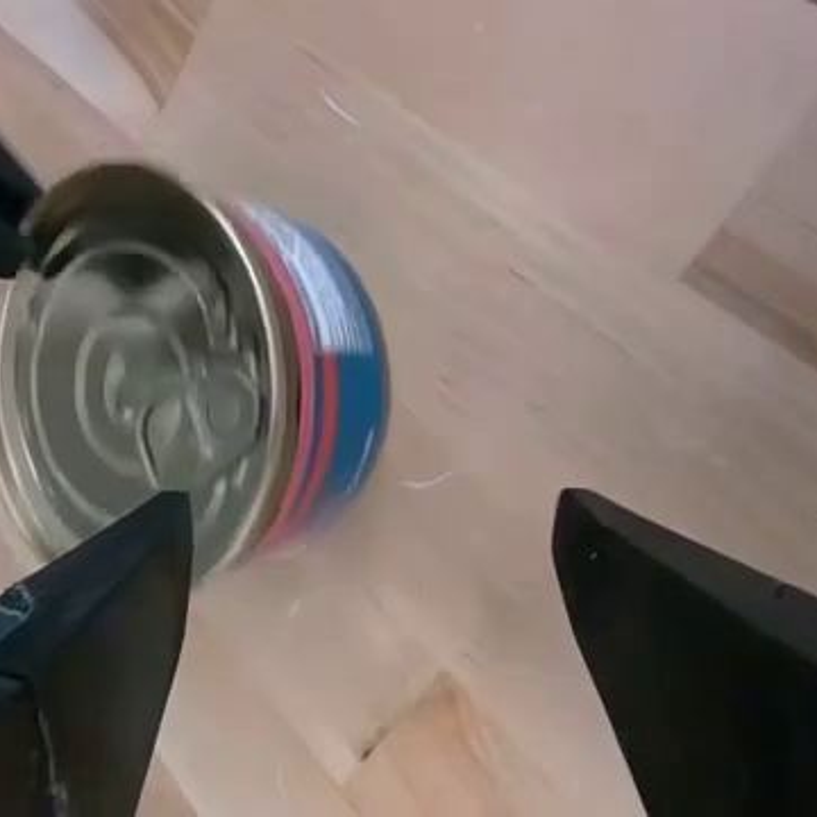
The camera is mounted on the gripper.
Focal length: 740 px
Measured left/right from the fingertips, the tin @ x=194, y=386 sits 3 cm left.
The along-axis distance from the fingertips to the tin @ x=194, y=386 works out to 3 cm.
To point straight at the tin @ x=194, y=386, the robot's hand shifts in its camera picture up.
